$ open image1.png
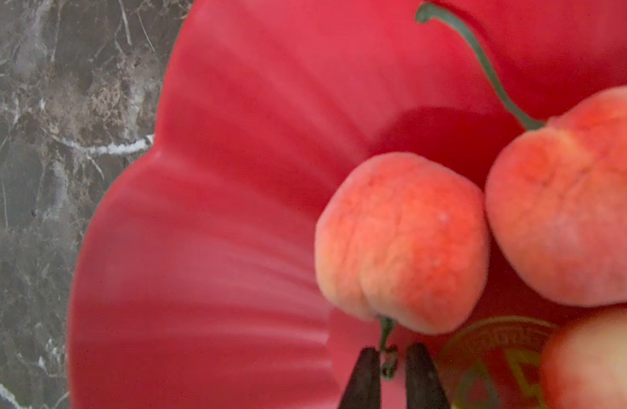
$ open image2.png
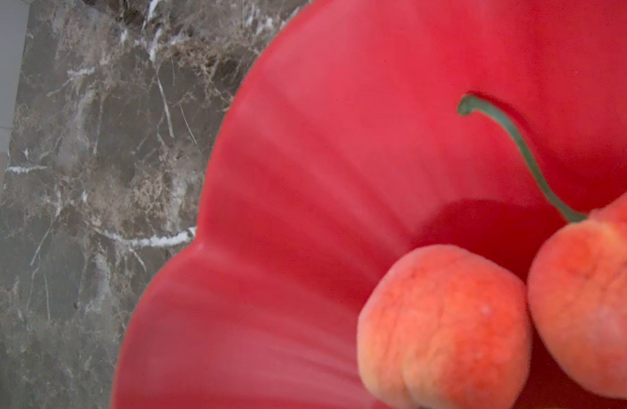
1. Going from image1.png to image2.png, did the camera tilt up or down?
up
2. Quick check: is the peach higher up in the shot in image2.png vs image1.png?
no
